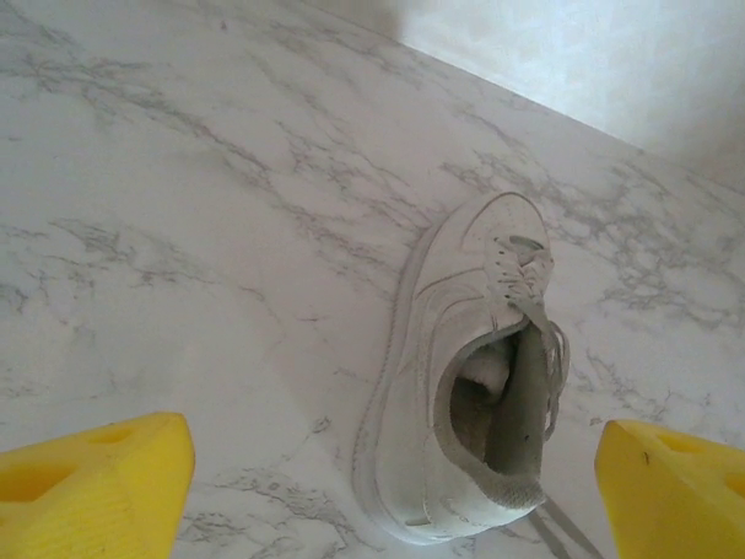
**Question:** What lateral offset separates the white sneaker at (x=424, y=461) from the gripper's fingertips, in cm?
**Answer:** Right: 1.3cm

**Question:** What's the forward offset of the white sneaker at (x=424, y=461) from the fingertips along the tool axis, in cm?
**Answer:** Roughly 8.7cm

